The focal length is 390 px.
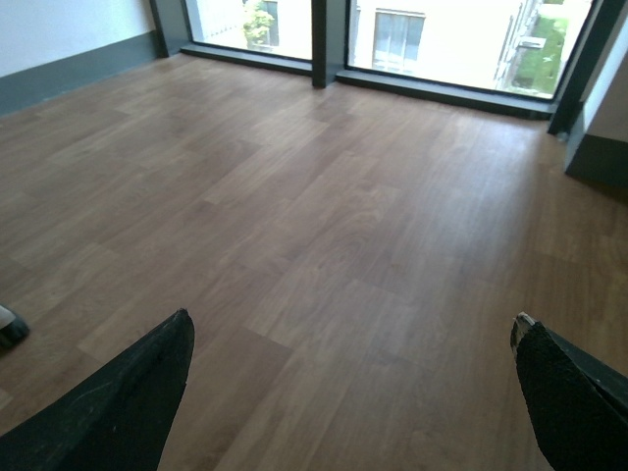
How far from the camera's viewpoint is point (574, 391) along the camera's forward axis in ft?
0.255

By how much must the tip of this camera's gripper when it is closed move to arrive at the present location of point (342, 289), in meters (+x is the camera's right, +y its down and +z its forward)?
(0.047, 0.069, 0.624)

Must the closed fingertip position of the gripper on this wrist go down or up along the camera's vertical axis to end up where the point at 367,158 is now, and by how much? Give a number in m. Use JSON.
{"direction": "up", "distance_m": 0.253}

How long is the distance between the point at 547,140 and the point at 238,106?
1.016m

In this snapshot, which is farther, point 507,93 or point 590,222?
point 507,93

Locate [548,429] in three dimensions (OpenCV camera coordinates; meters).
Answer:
(0.052, 0.042, 0.086)

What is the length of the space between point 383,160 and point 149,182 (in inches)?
24.90

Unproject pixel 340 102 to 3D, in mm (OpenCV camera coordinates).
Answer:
(99, -503, 1424)

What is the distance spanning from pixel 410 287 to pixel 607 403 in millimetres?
671

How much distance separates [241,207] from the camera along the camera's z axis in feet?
3.027

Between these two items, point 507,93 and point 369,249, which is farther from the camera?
point 507,93

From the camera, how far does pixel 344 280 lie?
2.441ft

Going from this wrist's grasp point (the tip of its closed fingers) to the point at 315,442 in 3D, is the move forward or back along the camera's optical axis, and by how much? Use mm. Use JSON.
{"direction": "forward", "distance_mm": 431}

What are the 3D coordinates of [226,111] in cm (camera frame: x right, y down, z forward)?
(-30.5, -45.5, 137.5)

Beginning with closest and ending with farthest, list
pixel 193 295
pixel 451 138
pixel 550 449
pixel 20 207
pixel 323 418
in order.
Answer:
pixel 550 449, pixel 323 418, pixel 193 295, pixel 20 207, pixel 451 138

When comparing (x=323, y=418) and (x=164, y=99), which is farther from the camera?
(x=164, y=99)

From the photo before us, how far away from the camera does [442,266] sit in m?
0.768

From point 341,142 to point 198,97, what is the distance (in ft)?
2.119

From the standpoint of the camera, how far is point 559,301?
27.41 inches

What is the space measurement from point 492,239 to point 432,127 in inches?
22.04

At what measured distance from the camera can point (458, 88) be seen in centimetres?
146.7

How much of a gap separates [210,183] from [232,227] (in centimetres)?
20.7

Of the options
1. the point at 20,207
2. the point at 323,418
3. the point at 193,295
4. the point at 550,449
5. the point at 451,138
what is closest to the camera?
the point at 550,449

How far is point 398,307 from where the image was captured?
69.4 cm

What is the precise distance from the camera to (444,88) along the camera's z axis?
4.807ft

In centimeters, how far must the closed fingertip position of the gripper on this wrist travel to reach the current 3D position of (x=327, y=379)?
53.1

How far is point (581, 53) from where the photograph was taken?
113.4 centimetres
